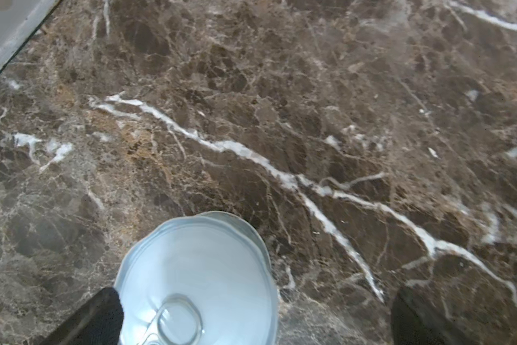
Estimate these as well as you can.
approach-axis distance from fingertips to the silvery lid: 2.1 cm
the silvery lid L/R of the fingertips: left
